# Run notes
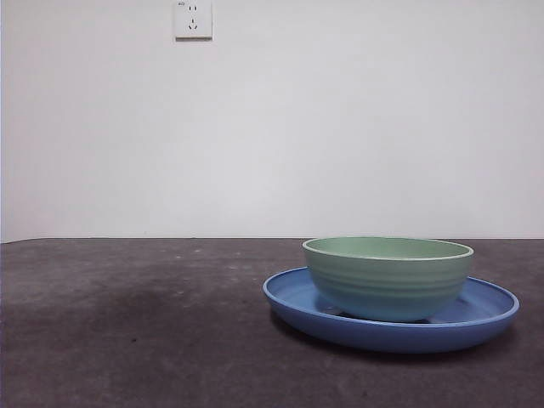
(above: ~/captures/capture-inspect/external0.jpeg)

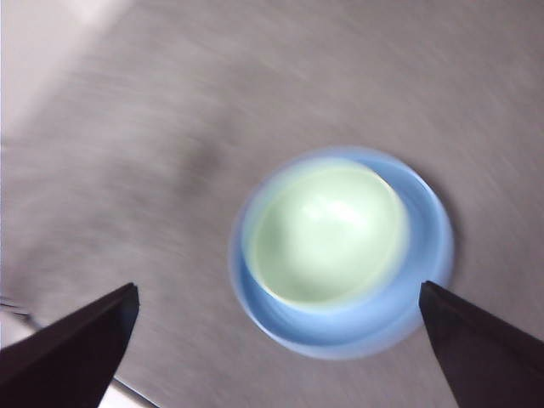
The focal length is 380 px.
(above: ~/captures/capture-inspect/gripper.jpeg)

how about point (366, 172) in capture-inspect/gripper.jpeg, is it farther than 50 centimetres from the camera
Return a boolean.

False

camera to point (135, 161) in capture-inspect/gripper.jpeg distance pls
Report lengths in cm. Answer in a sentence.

Point (135, 161) in capture-inspect/gripper.jpeg is at a depth of 54.4 centimetres.

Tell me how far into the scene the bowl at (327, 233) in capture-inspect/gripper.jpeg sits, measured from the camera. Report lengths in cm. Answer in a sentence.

The scene depth at the bowl at (327, 233) in capture-inspect/gripper.jpeg is 38.3 centimetres.

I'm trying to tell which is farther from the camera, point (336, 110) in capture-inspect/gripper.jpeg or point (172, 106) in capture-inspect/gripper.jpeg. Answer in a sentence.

Checking point (336, 110) in capture-inspect/gripper.jpeg against point (172, 106) in capture-inspect/gripper.jpeg, the farther from the camera turns out to be point (172, 106) in capture-inspect/gripper.jpeg.

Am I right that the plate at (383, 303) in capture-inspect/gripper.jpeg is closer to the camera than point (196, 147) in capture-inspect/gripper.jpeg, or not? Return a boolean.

True

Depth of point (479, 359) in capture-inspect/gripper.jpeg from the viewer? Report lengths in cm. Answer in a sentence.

The camera's distance to point (479, 359) in capture-inspect/gripper.jpeg comes out to 9.1 centimetres.

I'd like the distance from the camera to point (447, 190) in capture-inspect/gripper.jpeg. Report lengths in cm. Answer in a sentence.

Looking through the camera, point (447, 190) in capture-inspect/gripper.jpeg is about 36.0 centimetres away.

